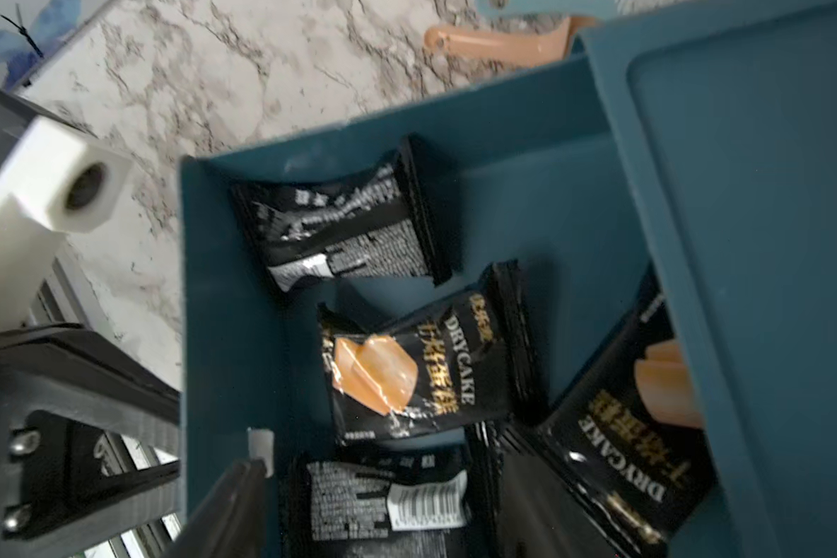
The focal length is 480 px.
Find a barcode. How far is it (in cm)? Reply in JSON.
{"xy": [422, 508], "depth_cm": 15.3}
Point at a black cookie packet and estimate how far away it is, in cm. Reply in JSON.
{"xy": [379, 526], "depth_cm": 15.7}
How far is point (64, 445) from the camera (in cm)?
15.6
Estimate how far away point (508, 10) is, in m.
0.354
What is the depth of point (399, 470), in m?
0.162
